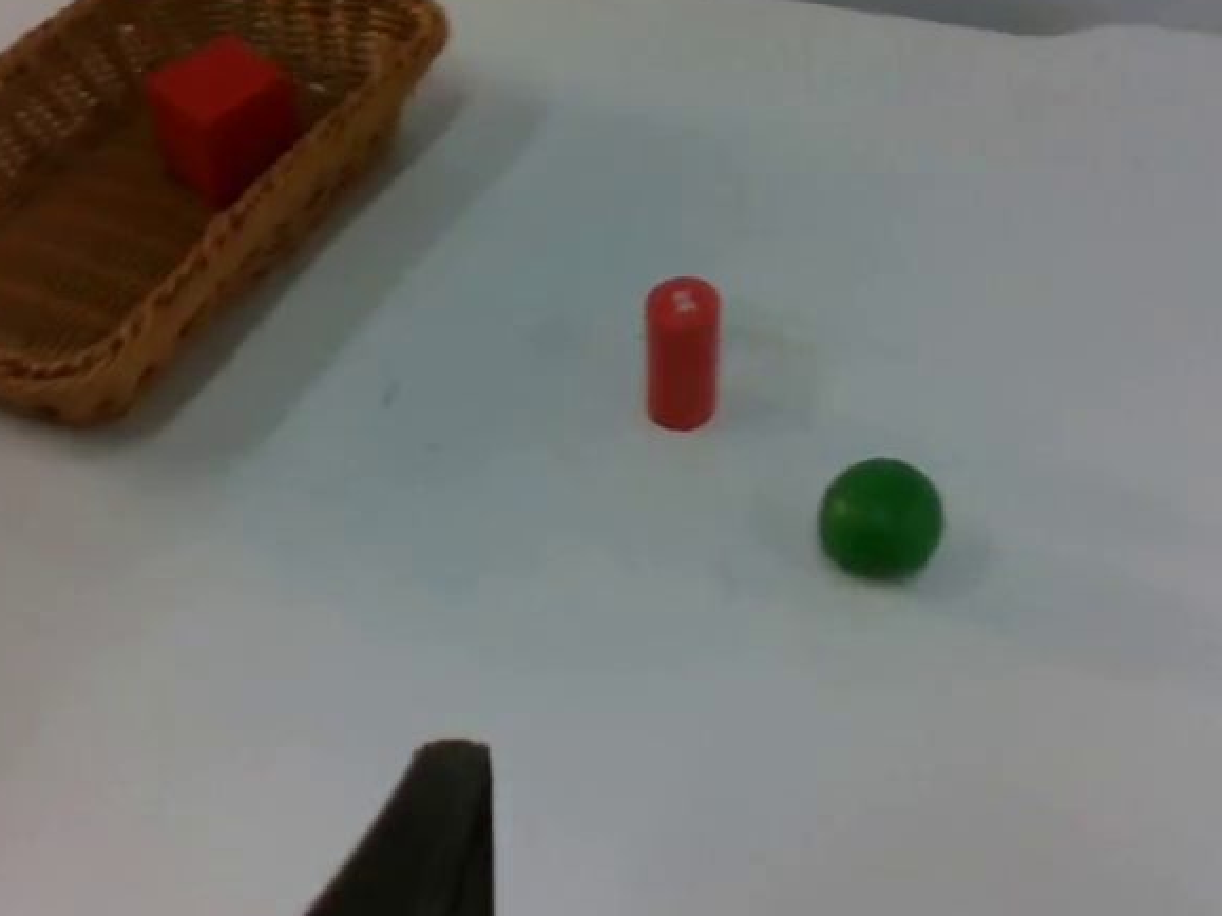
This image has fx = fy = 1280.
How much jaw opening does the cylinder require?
2.8 centimeters

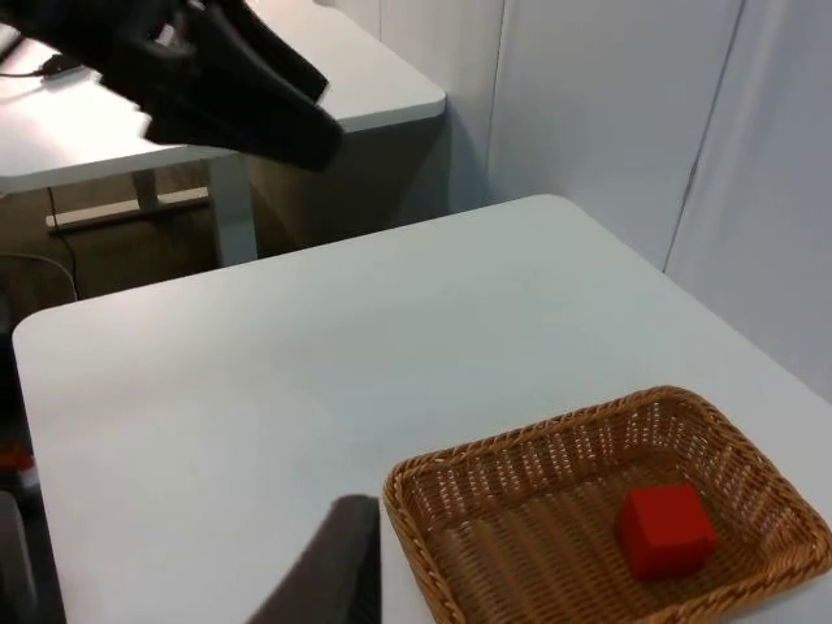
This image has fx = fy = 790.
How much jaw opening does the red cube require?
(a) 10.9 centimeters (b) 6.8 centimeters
b

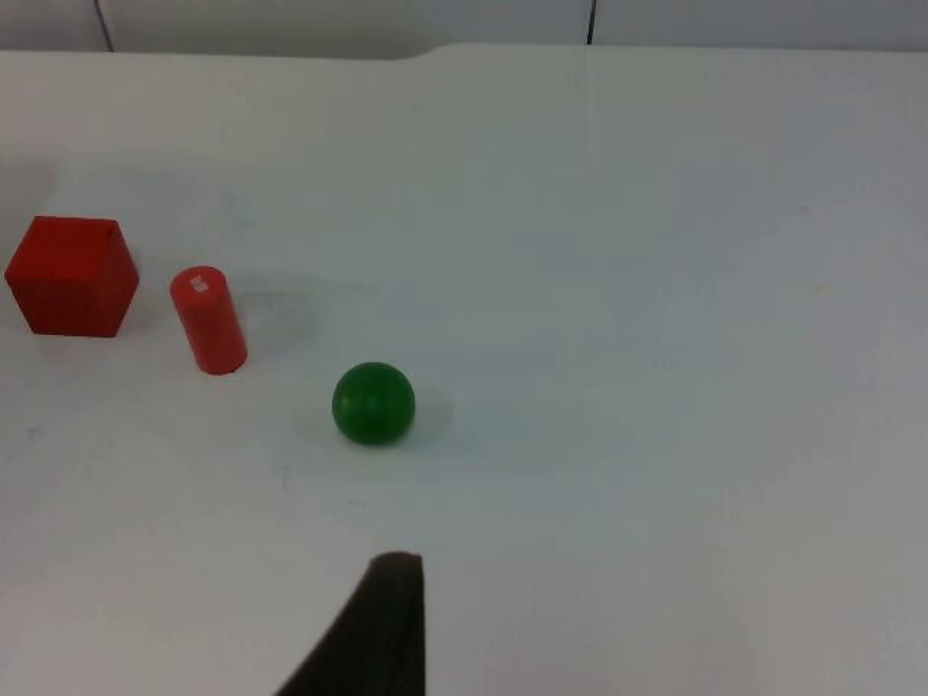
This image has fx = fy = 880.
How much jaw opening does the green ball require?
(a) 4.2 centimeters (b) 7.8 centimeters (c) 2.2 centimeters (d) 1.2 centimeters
a

